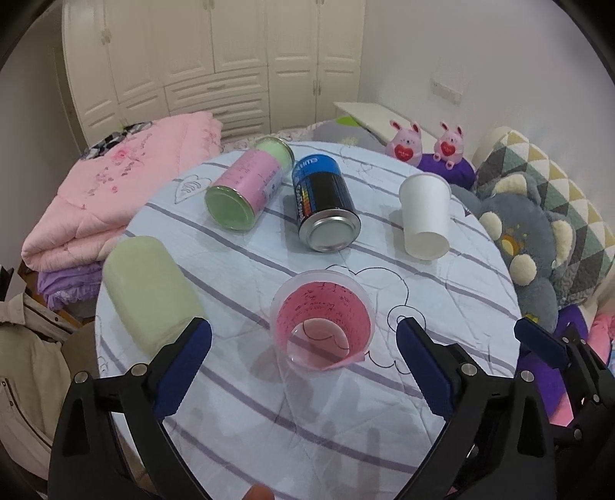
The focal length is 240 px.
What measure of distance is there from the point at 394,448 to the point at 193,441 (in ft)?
0.525

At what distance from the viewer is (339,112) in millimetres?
1412

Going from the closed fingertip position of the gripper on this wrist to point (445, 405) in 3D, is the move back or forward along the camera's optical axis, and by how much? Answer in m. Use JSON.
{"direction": "back", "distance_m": 0.071}

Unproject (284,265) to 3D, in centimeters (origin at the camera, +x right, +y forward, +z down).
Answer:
(-1.9, 24.7, 1.3)

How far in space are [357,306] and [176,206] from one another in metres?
0.287

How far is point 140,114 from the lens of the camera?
1.262 meters

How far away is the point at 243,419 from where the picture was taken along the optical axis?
0.486 ft

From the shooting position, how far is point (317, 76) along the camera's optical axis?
4.994ft

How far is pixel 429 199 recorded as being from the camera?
0.769 ft

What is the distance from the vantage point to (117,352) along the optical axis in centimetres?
17.0

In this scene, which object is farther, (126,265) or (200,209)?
(200,209)

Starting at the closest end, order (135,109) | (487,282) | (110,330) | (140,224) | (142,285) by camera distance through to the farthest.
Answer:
(142,285) < (110,330) < (487,282) < (140,224) < (135,109)

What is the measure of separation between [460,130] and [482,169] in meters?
0.194

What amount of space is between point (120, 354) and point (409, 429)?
27.4cm

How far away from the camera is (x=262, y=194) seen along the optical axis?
25.9 centimetres

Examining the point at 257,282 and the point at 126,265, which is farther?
the point at 257,282

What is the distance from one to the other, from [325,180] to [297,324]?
151 millimetres

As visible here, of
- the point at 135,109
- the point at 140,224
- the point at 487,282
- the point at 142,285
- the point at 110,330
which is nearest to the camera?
the point at 142,285

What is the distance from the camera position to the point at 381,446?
0.132m

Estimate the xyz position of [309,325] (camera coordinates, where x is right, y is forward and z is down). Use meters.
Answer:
(0.006, 0.204, 0.064)

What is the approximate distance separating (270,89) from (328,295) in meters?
1.885

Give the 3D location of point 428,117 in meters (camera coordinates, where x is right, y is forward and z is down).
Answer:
(0.766, 1.123, -0.829)

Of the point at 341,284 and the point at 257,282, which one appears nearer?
the point at 341,284

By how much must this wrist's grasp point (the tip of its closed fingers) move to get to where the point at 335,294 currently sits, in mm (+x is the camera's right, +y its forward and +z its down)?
(24, 37, -6)

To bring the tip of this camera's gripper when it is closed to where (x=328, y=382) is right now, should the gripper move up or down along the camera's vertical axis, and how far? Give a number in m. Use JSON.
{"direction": "down", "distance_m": 0.070}

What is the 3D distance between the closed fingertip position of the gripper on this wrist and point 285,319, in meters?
0.035

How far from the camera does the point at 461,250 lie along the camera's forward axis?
26.3cm
